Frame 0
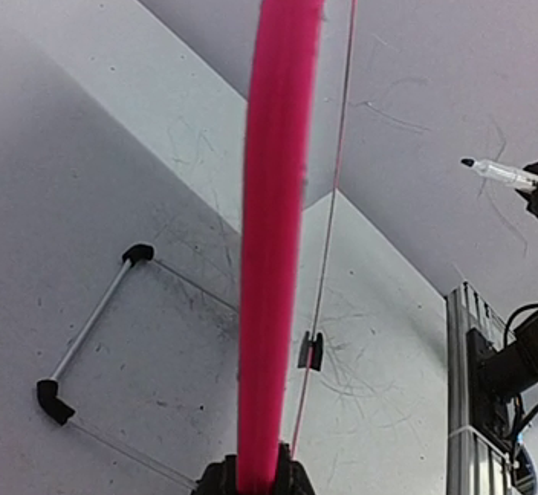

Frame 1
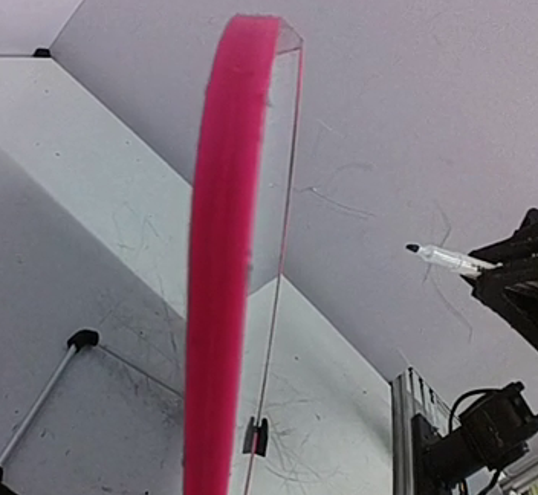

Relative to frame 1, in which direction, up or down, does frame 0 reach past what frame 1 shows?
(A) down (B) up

A

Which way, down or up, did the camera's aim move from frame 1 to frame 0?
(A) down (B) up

A

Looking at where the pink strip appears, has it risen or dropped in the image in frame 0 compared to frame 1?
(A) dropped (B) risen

B

